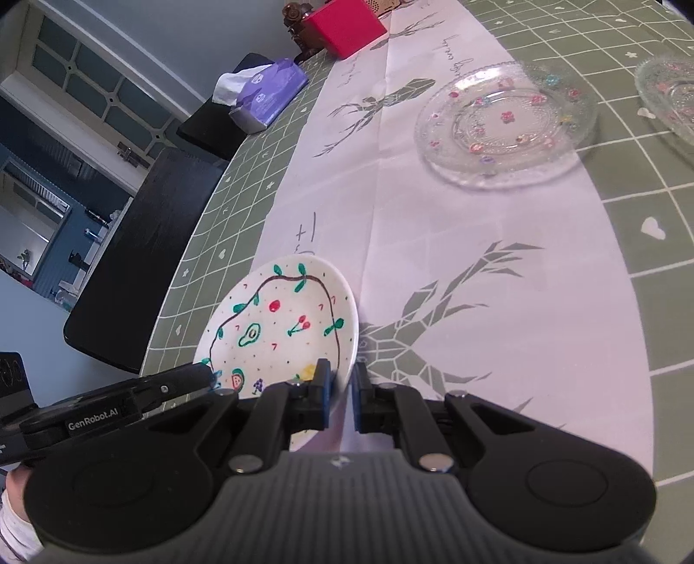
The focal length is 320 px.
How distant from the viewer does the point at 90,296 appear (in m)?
0.397

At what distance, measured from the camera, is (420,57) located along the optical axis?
1.124 feet

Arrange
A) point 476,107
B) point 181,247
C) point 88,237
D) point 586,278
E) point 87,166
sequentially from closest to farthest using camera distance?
point 586,278, point 476,107, point 181,247, point 87,166, point 88,237

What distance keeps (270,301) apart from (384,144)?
183mm

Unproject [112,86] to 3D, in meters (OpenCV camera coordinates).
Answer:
(-1.139, -1.022, 1.063)

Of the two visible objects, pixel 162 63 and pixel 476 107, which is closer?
pixel 476 107

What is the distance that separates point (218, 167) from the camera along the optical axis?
599mm

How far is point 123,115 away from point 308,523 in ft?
6.372

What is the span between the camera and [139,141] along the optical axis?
1430 mm

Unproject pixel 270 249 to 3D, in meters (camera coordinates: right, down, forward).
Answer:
(-0.070, -0.042, 0.313)

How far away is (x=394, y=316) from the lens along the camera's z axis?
0.610 feet

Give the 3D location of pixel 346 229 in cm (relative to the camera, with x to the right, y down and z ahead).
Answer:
(0.4, -4.9, 25.3)

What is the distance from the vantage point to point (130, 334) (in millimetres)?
410

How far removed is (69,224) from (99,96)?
3.189ft

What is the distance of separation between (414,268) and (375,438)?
0.101 meters

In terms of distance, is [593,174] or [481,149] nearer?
[593,174]

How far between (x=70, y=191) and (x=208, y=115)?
6.168 ft

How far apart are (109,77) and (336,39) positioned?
1342 mm

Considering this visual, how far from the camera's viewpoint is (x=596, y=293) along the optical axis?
11.8cm

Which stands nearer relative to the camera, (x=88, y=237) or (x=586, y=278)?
(x=586, y=278)

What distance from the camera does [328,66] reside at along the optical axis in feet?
1.877

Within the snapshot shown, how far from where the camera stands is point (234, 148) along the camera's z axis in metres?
0.641

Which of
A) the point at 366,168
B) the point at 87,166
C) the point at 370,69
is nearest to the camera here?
the point at 366,168
